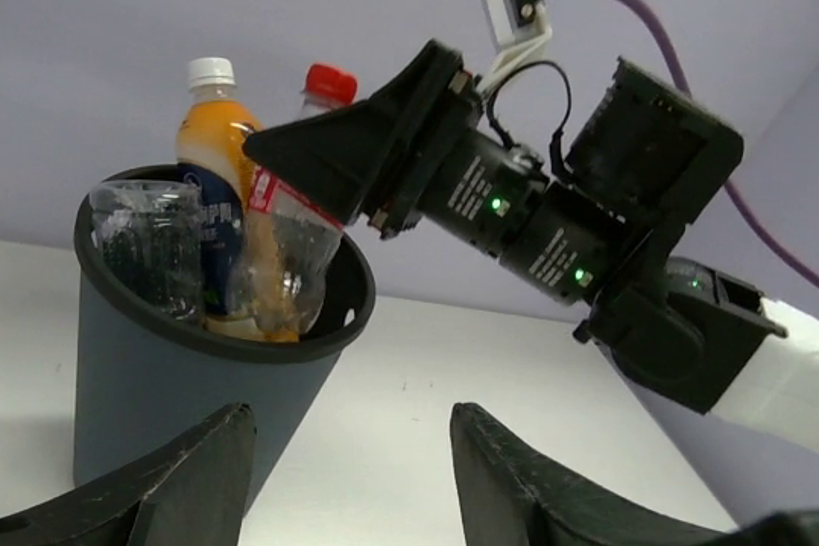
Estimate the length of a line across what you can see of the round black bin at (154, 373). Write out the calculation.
True size: about 15.4 cm
Edge pixels: (77, 340), (331, 369)
Size in pixels = sqrt((331 - 77)^2 + (369 - 340)^2) = 256 px
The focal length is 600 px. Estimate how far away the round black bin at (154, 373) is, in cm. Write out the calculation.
Distance from the camera = focal length * true size / size in pixels = 600 * 15.4 / 256 = 36.1 cm
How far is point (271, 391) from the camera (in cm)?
34.9
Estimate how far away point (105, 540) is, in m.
0.070
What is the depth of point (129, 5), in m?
0.563
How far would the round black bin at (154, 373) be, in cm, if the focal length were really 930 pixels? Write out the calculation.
Distance from the camera = focal length * true size / size in pixels = 930 * 15.4 / 256 = 55.9 cm
